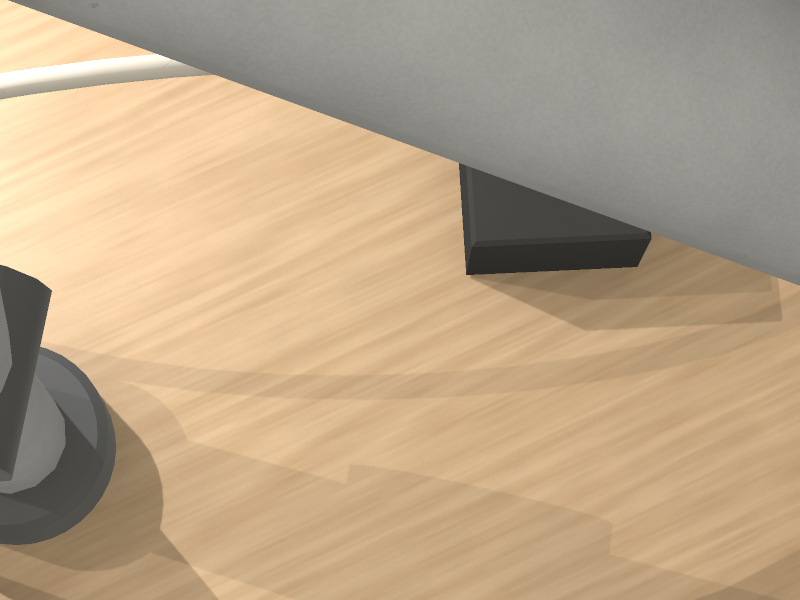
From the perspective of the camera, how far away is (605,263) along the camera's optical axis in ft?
2.829

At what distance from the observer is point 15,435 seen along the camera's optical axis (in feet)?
2.224

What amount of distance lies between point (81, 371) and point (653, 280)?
256 mm

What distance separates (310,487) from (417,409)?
58 millimetres

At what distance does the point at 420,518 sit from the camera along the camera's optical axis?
841mm

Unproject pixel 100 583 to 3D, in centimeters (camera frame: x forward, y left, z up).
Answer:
(83.1, 12.8, -12.1)

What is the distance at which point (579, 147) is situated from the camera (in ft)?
1.034

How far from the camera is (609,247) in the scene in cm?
83.8

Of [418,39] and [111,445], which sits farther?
[111,445]

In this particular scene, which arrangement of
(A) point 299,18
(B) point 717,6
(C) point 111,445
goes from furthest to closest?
(C) point 111,445, (B) point 717,6, (A) point 299,18

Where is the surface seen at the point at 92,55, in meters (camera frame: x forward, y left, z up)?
(0.894, 0.142, 0.113)

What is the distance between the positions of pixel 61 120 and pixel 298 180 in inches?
4.41

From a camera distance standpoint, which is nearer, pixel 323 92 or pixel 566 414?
pixel 323 92

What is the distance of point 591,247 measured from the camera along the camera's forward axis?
83.6 centimetres

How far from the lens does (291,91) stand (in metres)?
0.303

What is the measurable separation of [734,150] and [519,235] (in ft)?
1.647

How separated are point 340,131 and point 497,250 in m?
0.104

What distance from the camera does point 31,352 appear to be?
0.684 metres

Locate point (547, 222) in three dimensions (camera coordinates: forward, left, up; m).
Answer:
(0.827, -0.063, 0.033)

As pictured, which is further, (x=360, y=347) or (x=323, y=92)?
(x=360, y=347)

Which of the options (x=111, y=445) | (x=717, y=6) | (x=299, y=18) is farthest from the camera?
(x=111, y=445)

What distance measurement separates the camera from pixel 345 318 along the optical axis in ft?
2.834

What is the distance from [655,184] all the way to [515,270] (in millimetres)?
540
